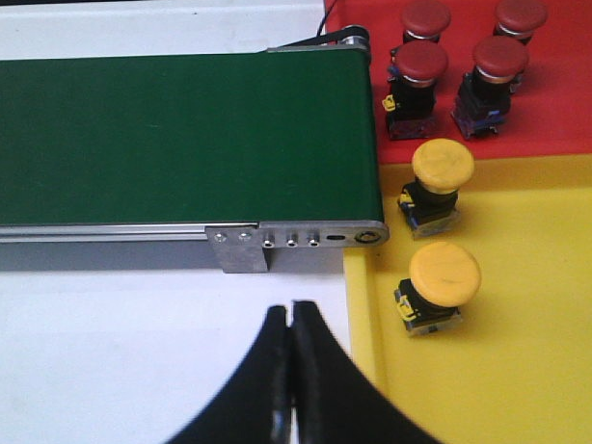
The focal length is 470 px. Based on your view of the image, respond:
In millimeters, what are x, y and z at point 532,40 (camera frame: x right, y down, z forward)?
(224, -172, 454)

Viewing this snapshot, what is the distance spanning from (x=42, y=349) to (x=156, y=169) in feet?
0.494

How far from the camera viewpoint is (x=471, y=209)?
0.369 metres

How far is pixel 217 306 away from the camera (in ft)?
1.127

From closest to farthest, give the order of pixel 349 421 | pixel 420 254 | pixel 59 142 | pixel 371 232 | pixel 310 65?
pixel 349 421 → pixel 420 254 → pixel 371 232 → pixel 59 142 → pixel 310 65

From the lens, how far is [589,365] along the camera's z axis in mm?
310

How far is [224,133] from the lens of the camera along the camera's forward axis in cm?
32.9

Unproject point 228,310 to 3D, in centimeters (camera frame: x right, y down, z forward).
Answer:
(-4.8, 6.4, 34.2)

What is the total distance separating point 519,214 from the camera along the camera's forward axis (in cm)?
36.5

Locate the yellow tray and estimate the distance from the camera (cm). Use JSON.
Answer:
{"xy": [523, 397], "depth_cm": 30.4}

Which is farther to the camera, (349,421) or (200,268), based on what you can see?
(200,268)

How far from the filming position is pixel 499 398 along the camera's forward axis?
0.998 feet

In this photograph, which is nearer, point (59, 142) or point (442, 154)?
point (442, 154)

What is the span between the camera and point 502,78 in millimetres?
340

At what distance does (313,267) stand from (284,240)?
0.062 meters

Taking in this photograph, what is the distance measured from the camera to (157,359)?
12.88 inches

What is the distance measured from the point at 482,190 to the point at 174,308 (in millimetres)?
250

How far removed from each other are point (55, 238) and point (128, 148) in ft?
0.247
